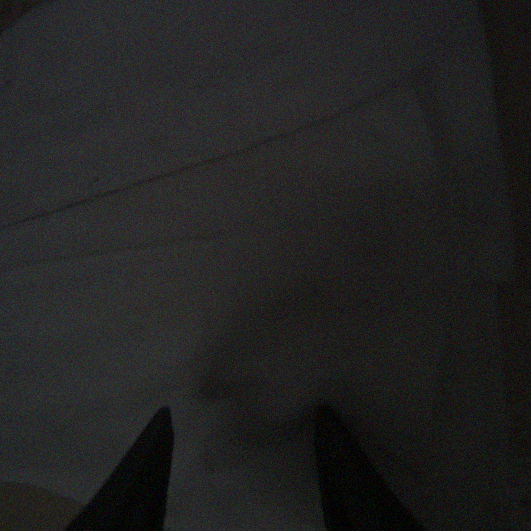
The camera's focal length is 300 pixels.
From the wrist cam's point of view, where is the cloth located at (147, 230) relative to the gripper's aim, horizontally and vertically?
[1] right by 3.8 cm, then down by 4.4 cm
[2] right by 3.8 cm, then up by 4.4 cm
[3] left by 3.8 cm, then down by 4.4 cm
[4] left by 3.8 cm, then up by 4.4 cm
4
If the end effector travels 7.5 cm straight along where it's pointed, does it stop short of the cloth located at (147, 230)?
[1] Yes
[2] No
2
